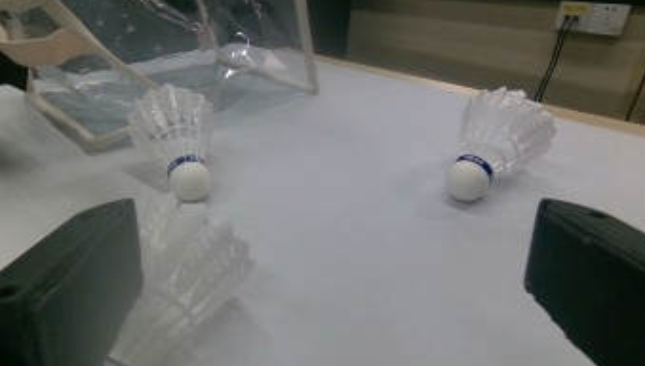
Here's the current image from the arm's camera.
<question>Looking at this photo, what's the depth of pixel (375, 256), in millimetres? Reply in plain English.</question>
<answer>In camera coordinates, pixel (375, 256) has a depth of 219 millimetres.</answer>
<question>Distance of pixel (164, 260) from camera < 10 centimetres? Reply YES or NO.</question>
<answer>NO</answer>
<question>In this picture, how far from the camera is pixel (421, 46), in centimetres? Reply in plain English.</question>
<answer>Pixel (421, 46) has a depth from the camera of 169.3 centimetres.</answer>
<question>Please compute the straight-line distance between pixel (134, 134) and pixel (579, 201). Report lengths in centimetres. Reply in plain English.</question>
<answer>The distance from pixel (134, 134) to pixel (579, 201) is 29.8 centimetres.</answer>
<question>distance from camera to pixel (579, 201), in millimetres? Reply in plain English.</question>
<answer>In this image, the depth of pixel (579, 201) is roughly 273 millimetres.</answer>
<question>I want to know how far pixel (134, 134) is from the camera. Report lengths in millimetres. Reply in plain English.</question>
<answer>From where the picture was taken, pixel (134, 134) is about 280 millimetres away.</answer>
